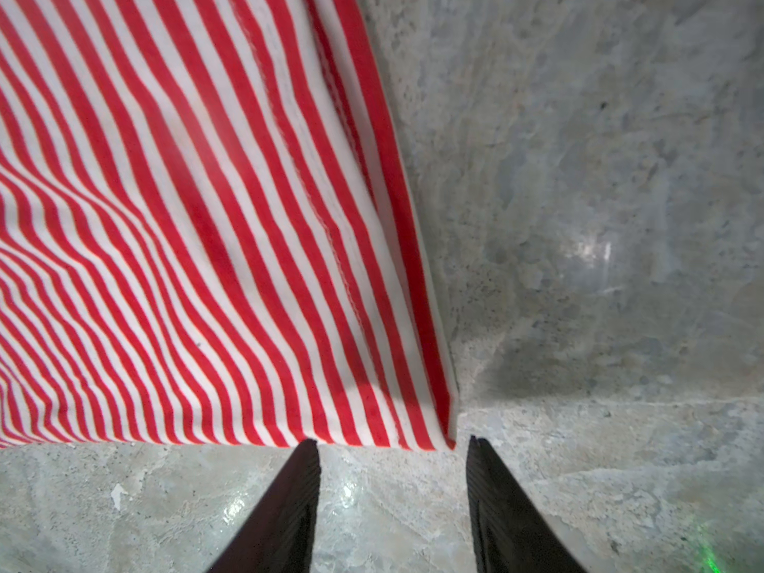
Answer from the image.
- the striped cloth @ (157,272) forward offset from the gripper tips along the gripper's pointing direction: 3.7 centimeters
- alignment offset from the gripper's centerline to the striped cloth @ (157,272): 7.5 centimeters to the left and 3.5 centimeters up
